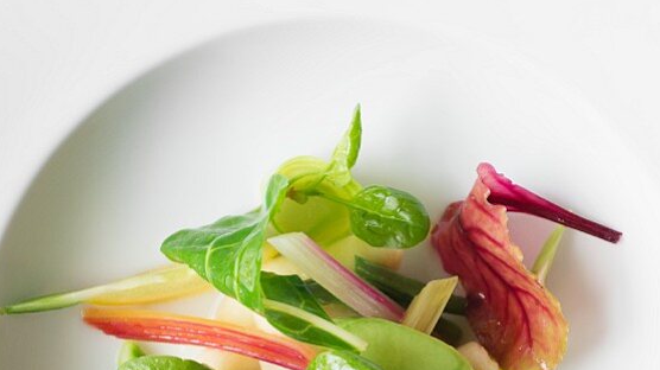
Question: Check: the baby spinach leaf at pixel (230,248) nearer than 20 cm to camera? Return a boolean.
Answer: False

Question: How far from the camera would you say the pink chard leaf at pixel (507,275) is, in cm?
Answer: 40.3 cm.

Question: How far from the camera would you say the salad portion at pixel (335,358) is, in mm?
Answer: 380 mm.

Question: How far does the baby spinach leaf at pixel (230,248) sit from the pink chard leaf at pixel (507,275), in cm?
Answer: 7.1 cm.

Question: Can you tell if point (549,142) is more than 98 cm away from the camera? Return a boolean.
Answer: False

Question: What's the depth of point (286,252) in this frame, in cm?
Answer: 40.3 cm.

